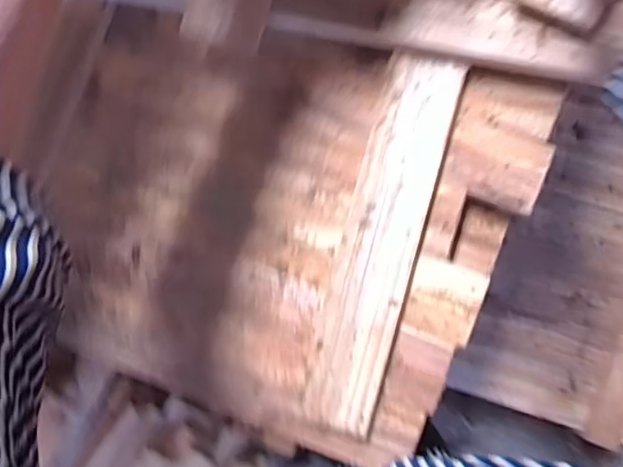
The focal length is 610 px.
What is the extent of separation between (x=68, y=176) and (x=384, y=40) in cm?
29.6

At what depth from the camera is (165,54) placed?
21.18 inches

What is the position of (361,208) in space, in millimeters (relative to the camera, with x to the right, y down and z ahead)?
(42, -21, 501)

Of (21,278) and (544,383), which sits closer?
(21,278)

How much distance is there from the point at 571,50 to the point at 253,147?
268 mm

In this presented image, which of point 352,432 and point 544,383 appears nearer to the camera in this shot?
point 352,432

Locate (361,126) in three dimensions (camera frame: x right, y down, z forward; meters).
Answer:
(0.043, -0.091, 0.519)

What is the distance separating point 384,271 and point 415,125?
123 millimetres

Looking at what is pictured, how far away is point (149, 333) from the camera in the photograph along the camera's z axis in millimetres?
526

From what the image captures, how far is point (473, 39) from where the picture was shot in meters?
0.482

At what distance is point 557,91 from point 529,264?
0.675 m

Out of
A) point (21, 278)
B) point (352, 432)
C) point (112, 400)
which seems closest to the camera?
point (21, 278)

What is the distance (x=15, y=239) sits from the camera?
0.823ft

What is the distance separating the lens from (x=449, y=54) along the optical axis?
0.488 m

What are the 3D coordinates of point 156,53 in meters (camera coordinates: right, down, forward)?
(-0.137, -0.160, 0.538)

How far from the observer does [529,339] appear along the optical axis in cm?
111.0

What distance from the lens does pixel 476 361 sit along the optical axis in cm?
113.5

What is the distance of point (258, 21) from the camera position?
1.570 feet

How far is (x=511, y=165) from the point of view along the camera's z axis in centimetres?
51.3

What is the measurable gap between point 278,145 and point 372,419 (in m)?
0.243

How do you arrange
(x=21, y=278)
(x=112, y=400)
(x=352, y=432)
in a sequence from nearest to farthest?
1. (x=21, y=278)
2. (x=352, y=432)
3. (x=112, y=400)

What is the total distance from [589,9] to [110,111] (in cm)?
40.0
